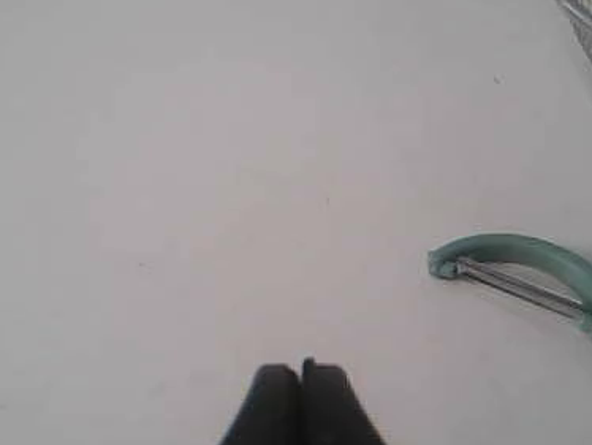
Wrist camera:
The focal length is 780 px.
Comparing how far point (225, 363) and point (288, 193) are from the camera, the nearer is point (225, 363).
Comparing how far point (352, 258) and point (230, 407) are from the camera, the nearer is point (230, 407).
The range from the camera to point (521, 336) is 28.4 centimeters.
